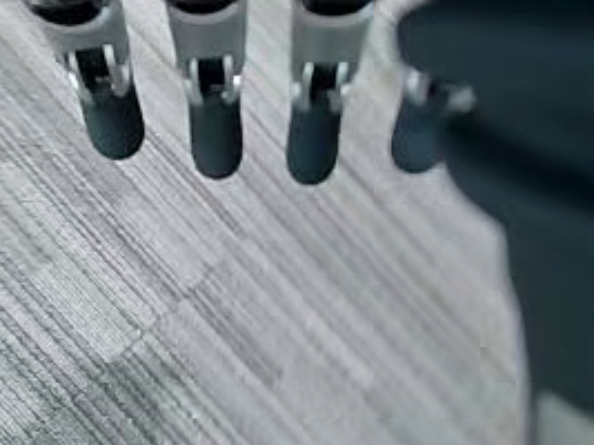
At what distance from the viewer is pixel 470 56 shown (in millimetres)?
60

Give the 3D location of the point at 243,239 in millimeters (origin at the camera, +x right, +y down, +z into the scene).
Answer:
(-50, 17, 658)

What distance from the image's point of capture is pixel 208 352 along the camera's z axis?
62.2cm

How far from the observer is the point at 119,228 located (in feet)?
2.055

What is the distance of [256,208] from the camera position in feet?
2.197

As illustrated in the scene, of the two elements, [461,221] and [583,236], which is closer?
[583,236]

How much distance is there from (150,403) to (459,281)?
1.097ft

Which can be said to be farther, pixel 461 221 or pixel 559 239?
pixel 461 221

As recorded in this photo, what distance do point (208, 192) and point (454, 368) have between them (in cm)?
30.2

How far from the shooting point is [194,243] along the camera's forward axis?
64.3cm

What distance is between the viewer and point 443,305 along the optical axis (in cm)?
70.5

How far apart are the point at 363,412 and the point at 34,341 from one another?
11.90 inches

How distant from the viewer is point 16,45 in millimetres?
640

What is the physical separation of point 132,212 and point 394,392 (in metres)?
0.301

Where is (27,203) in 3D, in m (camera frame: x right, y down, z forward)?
(-0.230, -0.015, 0.609)

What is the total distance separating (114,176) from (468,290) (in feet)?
1.212

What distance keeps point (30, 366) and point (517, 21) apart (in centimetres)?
59.0

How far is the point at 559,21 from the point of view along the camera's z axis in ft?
0.169

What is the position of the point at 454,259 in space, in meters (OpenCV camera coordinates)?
(0.166, 0.039, 0.722)

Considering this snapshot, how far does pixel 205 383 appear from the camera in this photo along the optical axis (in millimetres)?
615
